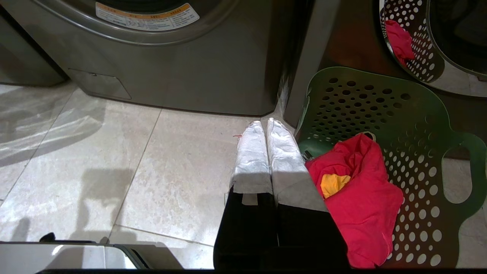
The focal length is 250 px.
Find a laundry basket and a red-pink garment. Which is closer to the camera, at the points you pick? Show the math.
Laundry basket: at (359, 101), depth: about 60.4 cm
Red-pink garment: at (364, 204), depth: about 53.2 cm
Compare the depths: 53.2 < 60.4
Closer to the camera: red-pink garment
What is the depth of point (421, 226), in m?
0.460
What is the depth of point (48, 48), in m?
0.691
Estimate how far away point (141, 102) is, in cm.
85.5
